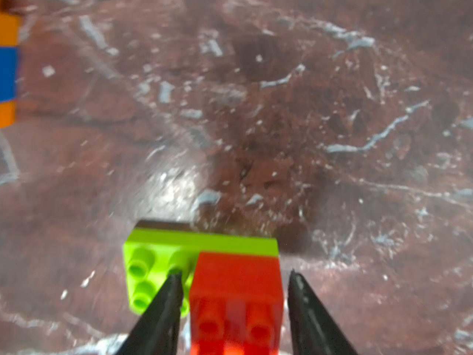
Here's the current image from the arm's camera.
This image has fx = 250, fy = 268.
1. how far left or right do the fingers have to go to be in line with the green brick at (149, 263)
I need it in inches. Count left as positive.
+1.4
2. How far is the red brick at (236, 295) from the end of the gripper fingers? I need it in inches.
0.6
